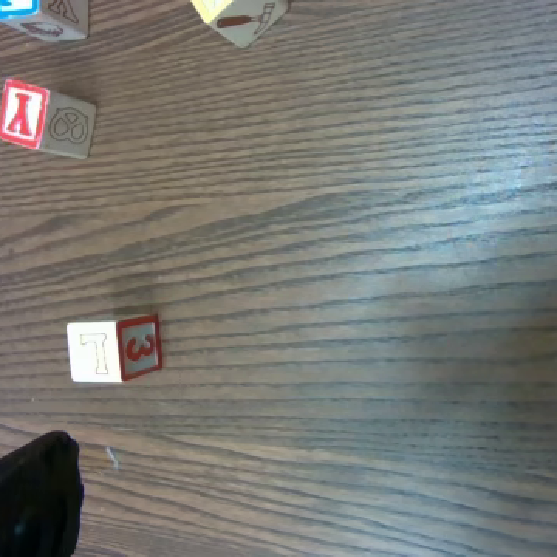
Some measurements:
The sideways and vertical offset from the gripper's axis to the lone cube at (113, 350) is 10.9 centimetres left and 5.8 centimetres down.
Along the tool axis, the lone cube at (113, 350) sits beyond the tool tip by 12.7 centimetres.
